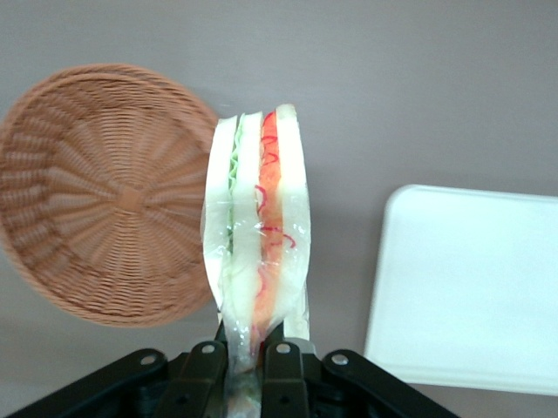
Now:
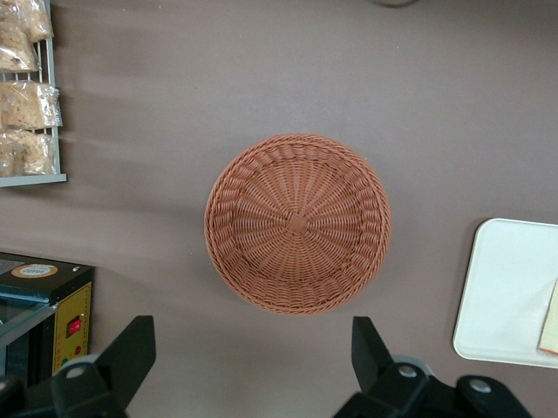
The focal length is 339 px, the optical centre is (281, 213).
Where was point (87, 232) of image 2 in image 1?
out of view
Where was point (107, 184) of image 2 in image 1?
out of view
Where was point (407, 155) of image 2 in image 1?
[284, 98]
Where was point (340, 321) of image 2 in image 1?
[213, 332]
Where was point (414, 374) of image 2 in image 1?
on the gripper
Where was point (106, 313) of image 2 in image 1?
out of view
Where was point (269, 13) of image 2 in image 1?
out of view
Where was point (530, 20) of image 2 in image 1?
out of view
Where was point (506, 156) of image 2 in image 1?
[426, 95]
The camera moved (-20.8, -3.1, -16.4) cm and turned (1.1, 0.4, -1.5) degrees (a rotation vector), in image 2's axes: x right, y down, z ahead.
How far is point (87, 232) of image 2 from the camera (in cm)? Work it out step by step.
Match in image 1: out of view, so can't triangulate
Depth ≈ 59.5 cm
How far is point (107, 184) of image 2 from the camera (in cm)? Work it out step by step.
Match in image 1: out of view, so can't triangulate
Depth ≈ 58.1 cm
